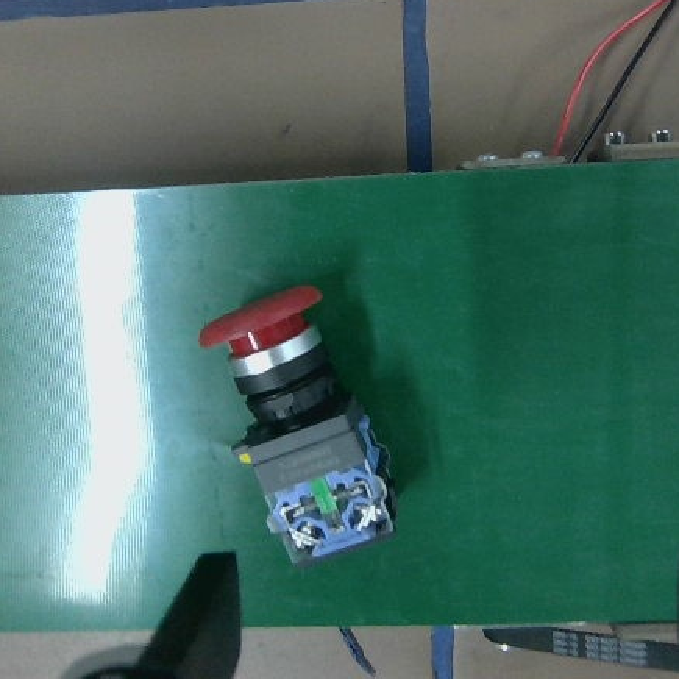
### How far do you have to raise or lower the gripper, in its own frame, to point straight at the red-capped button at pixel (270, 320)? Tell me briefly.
You'd move 47mm up.

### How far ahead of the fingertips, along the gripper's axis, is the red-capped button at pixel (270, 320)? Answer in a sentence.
Counting only the direction the gripper points, the red-capped button at pixel (270, 320) is ahead of the jaw tips by 63mm.

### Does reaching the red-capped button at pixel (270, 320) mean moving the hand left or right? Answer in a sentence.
To reach the red-capped button at pixel (270, 320), the hand has to go left.

